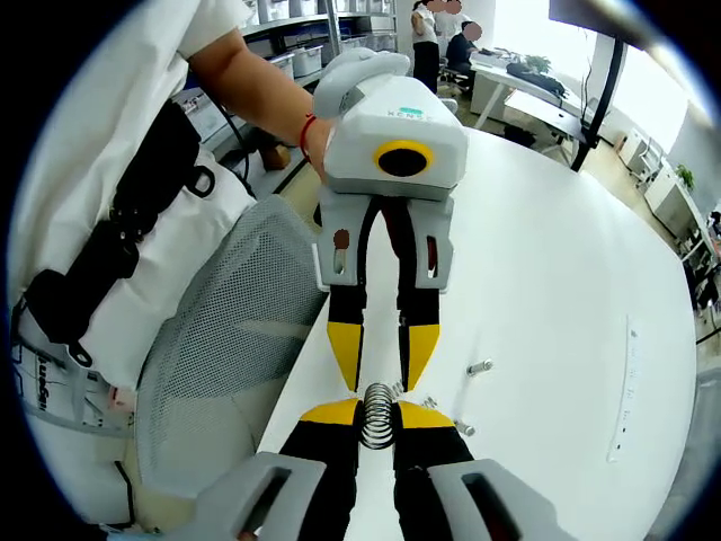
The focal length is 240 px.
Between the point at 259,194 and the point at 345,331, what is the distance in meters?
1.526

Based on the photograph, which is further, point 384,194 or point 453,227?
point 453,227

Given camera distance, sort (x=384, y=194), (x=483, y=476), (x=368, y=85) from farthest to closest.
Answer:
(x=384, y=194) → (x=368, y=85) → (x=483, y=476)

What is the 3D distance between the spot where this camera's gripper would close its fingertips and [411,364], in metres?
0.031

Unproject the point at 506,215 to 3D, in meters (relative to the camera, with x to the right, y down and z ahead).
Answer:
(0.257, -0.137, 0.387)

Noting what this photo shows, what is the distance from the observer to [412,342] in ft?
0.463

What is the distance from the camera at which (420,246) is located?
142mm

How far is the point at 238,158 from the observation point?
1211mm

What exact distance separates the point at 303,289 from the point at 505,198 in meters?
0.418

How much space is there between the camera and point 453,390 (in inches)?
10.80

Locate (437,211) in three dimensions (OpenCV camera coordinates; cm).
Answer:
(4.3, -4.9, 14.3)

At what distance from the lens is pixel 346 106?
3.62 inches

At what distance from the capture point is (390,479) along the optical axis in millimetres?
230

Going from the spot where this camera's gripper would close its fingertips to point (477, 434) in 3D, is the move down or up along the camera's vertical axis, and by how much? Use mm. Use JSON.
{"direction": "down", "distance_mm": 127}

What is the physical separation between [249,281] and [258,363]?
0.395ft

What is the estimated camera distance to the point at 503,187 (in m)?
0.421

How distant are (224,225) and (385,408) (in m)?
0.239

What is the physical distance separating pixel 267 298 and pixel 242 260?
0.207 feet

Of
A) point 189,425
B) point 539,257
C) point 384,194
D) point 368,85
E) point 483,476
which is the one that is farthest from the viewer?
point 539,257

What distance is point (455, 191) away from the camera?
417 mm

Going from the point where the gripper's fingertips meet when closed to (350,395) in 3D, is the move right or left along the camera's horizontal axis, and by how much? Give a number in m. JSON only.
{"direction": "left", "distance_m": 0.029}

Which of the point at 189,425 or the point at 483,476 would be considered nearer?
the point at 483,476

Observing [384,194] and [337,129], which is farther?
[384,194]

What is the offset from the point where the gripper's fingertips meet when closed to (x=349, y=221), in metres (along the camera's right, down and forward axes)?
(-0.017, -0.102, 0.014)

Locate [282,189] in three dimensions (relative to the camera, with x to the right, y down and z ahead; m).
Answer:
(-0.623, -0.690, 1.498)

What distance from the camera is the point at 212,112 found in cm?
74.6

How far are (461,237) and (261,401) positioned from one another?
1.347 feet
